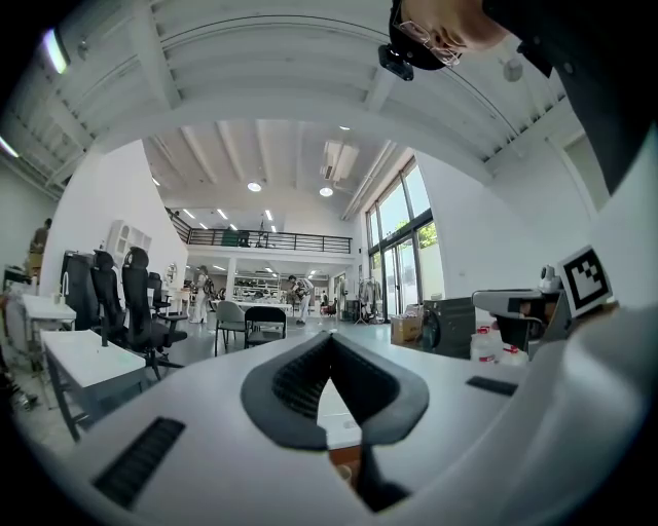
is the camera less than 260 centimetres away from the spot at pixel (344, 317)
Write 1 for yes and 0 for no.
0
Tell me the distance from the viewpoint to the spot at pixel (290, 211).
653 centimetres.
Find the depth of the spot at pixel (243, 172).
544 centimetres.
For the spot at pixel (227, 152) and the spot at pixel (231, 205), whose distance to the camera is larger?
The spot at pixel (231, 205).
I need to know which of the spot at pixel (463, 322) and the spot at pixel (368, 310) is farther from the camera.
The spot at pixel (368, 310).
